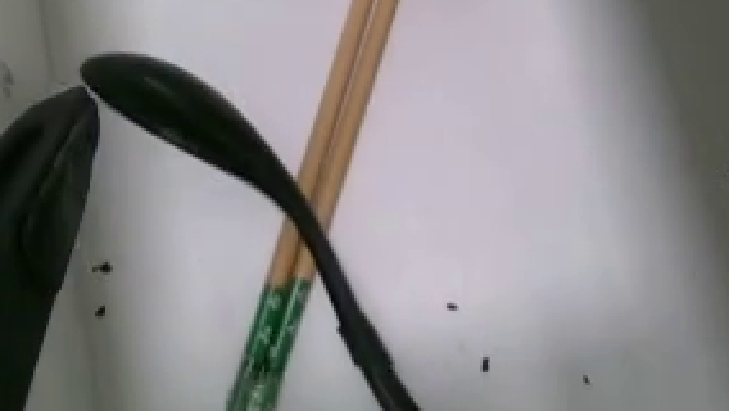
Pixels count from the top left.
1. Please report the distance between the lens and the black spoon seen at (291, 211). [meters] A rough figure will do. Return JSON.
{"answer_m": 0.27}
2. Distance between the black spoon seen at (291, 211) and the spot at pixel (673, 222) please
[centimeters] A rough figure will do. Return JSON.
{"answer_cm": 12}
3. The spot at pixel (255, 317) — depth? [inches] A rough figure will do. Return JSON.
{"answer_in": 10}
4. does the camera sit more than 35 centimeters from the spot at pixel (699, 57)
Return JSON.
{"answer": false}
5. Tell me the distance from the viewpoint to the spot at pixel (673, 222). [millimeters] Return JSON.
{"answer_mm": 270}
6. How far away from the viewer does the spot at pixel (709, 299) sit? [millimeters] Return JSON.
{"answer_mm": 266}
